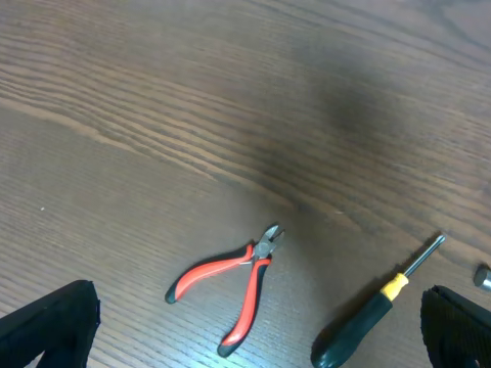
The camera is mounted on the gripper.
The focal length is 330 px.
> Would the screwdriver remain out ahead of the end effector after it moves 8 inches forward?
Nope
> Relative to where the hand is now, is the screwdriver left or right?
Hmm, right.
> How far in front of the tool tip does the pliers sit along the gripper's axis, ignoring sideways offset (inches)?
Around 6.0 inches forward.
